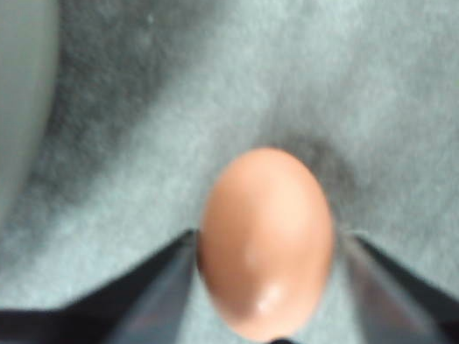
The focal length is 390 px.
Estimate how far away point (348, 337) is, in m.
0.147
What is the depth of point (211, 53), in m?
0.154
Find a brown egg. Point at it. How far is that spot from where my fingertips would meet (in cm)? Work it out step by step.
Where the fingertips would meet: pixel (276, 238), depth ≈ 13.4 cm
Brown egg: pixel (266, 238), depth ≈ 11.2 cm
Forward = object depth - fingertip depth = 11.2 - 13.4 = -2.2 cm
Right of the fingertips ≈ -0.3 cm
Down from the fingertips ≈ -0.4 cm
Distance = √(forward² + right² + down²) = √((-2.2)² + (-0.3)² + (-0.4)²) = 2.3 cm
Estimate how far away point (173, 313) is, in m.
0.104
